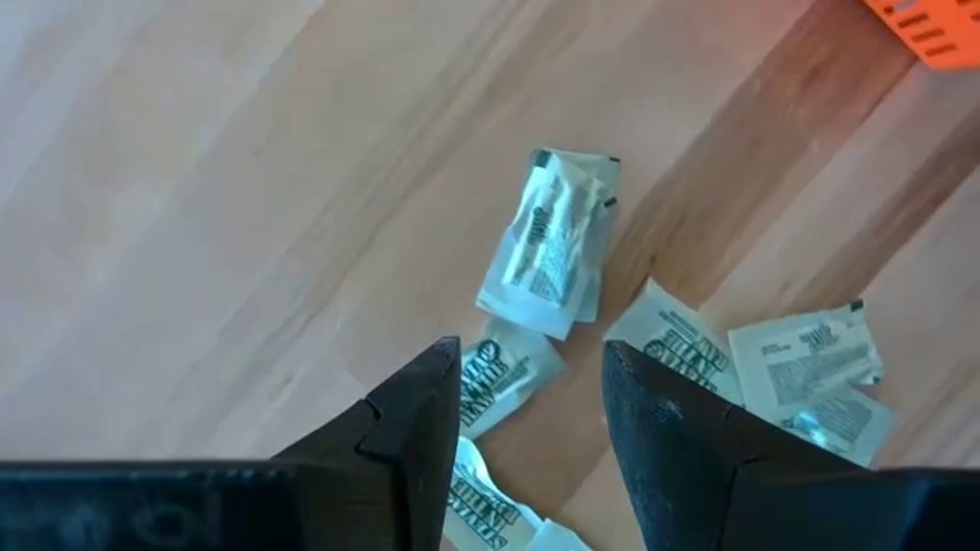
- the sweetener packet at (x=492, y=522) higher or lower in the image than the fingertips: Lower.
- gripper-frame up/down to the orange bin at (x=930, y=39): Up 7.6cm.
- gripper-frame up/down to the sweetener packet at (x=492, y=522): Down 9.9cm.
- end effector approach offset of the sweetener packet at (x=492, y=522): 5.3cm.
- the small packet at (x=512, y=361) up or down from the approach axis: Down.
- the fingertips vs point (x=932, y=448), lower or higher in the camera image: Higher.
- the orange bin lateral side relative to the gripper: Right.
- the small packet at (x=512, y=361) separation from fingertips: 7.7cm.
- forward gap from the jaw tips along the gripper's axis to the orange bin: 9.1cm.
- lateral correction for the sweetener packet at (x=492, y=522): Left.
